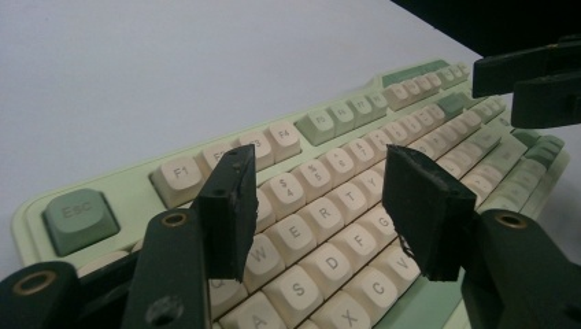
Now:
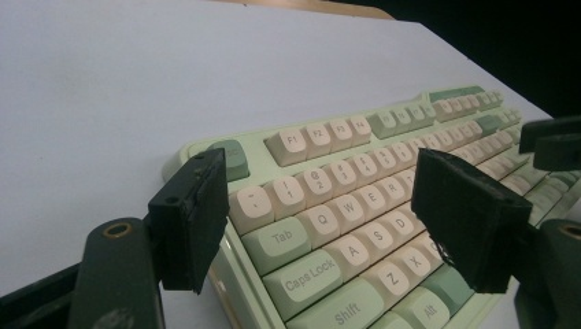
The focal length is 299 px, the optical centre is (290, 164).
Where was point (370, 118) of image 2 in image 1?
[300, 122]
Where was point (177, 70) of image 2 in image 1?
[68, 88]
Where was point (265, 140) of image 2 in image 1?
[150, 175]
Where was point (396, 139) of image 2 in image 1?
[337, 141]
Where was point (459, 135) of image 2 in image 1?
[416, 124]
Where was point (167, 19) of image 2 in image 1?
[63, 25]
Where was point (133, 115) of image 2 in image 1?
out of view
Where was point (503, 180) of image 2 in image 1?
[469, 173]
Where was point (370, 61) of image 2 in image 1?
[321, 44]
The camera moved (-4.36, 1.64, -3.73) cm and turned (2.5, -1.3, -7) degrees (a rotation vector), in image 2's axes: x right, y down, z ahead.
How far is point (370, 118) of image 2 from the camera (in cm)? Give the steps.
Same point in image 1: (300, 122)
Lens distortion: small
With the camera's turn undone = (300, 122) rotated by (-2.5, 1.3, 7) degrees = (311, 137)
Shift in x = 311 - 370 = -59 px
Pixels from centre = 311 - 290 = 21 px
Depth = (focal length * move right - pixels from centre * move ahead) / shift = (299 * (-4.36) - 21 * (-3.73)) / (-59) = (-1303.64 - (-78.33)) / (-59) = -1225.31 / (-59) = 20.8 cm
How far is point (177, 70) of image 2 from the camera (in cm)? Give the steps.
Same point in image 1: (68, 88)
Lens distortion: small
With the camera's turn undone = (68, 88) rotated by (-2.5, 1.3, 7) degrees = (91, 78)
Shift in x = 91 - 177 = -86 px
Pixels from centre = 91 - 290 = -199 px
Depth = (focal length * move right - pixels from centre * move ahead) / shift = (299 * (-4.36) - (-199) * (-3.73)) / (-86) = (-1303.64 - 742.27) / (-86) = -2045.91 / (-86) = 23.8 cm
